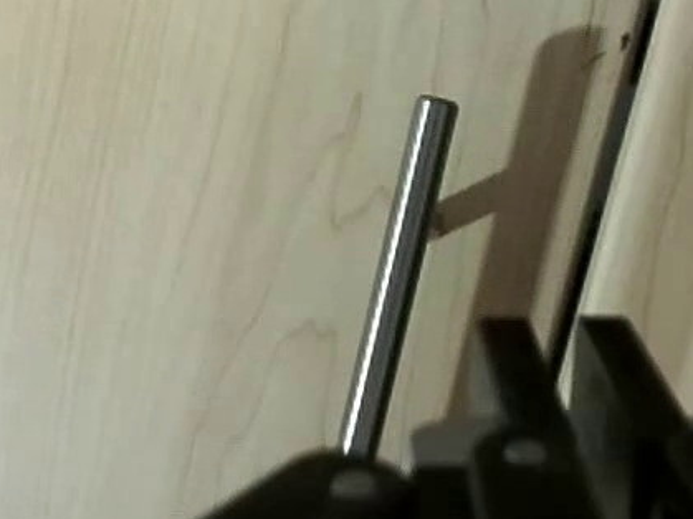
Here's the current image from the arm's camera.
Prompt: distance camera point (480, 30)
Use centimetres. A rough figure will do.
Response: 34

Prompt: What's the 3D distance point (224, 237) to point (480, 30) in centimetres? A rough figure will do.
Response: 10

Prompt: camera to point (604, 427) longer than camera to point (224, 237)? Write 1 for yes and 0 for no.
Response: 0

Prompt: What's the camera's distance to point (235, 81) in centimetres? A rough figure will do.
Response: 37

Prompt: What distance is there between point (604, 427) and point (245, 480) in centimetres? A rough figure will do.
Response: 24

